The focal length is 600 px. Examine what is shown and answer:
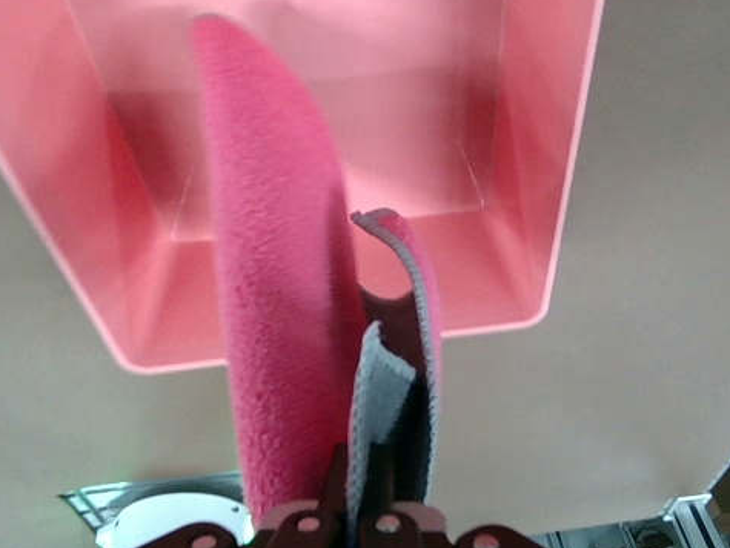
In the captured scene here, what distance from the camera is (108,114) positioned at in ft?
1.080

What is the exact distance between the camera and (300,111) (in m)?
0.248

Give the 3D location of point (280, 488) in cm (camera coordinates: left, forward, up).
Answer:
(2.2, 15.7, -5.6)

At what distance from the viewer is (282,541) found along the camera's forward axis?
0.376 feet

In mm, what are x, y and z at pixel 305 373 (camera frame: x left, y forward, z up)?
(17, 175, -29)

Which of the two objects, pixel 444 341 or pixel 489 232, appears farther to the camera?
pixel 444 341

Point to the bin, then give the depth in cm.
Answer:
[555, 168], 27.8 cm

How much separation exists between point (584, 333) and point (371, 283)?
0.835ft

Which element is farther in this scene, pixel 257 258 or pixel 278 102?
pixel 278 102

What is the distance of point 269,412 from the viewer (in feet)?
0.550

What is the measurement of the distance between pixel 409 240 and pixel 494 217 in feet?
0.731

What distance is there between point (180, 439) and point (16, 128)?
39.0 centimetres

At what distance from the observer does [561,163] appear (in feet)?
0.880

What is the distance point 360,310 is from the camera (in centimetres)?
19.9

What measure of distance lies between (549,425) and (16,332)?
1.622ft

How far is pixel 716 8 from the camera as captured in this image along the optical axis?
0.315m

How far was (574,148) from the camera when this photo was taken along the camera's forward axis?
257 millimetres

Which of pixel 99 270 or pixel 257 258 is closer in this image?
pixel 257 258

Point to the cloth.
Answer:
[282, 338]
